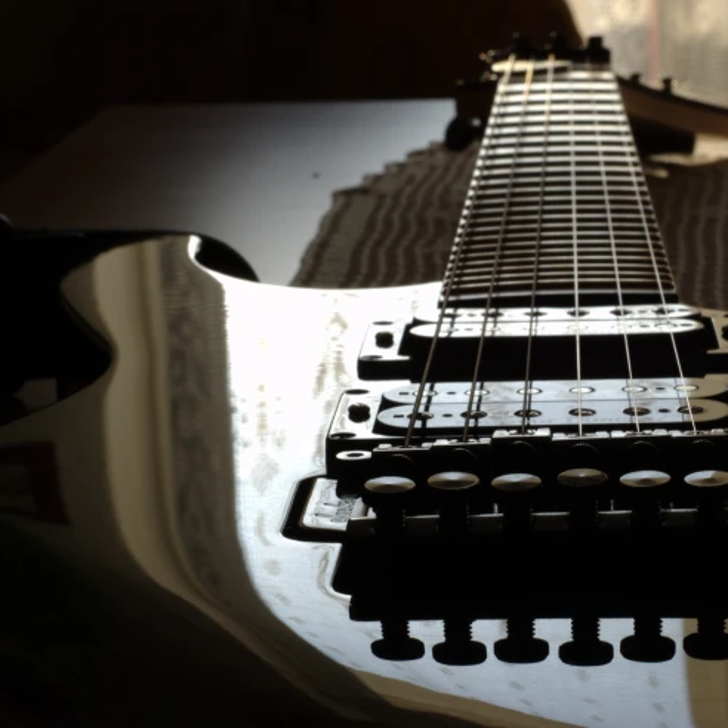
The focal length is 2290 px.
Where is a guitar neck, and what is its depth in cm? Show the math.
Pixel: (558, 200)
Endpoints: (555, 64), (561, 304)
Span in pixels = sqrt((561 - 555)**2 + (304 - 64)**2) = 240 px
Physical span ~ 6.5 cm
Distance from the camera = focal length * physical span / span in pixels = 2290 * 6.5 / 240 = 62.0 cm
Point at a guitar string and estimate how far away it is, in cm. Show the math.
Pixel: (457, 261)
Endpoints: (404, 447), (511, 54)
Span in pixels = sqrt((511 - 404)**2 + (447 - 54)**2) = 407 px
Physical span ~ 10.1 cm
Distance from the camera = focal length * physical span / span in pixels = 2290 * 10.1 / 407 = 56.8 cm
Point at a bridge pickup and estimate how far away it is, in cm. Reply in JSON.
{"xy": [563, 415], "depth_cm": 46.6}
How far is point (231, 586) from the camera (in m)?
0.405
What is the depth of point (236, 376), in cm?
50.0
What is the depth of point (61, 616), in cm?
39.4
